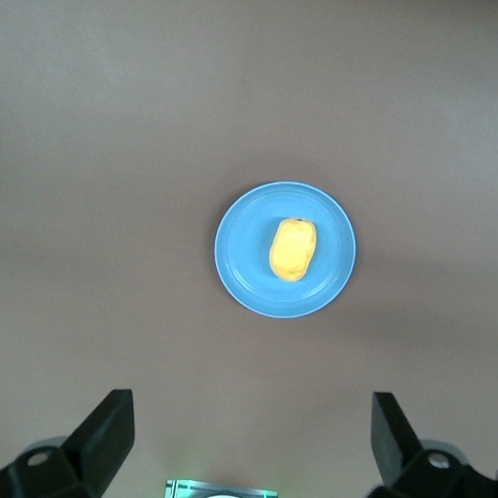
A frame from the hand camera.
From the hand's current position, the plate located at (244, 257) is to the left.
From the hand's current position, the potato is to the right.
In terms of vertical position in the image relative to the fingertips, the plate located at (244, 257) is further up.
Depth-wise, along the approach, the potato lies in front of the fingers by 385 mm.
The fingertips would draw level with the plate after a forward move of 423 mm.
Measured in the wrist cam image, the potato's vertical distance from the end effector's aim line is 20 mm up.
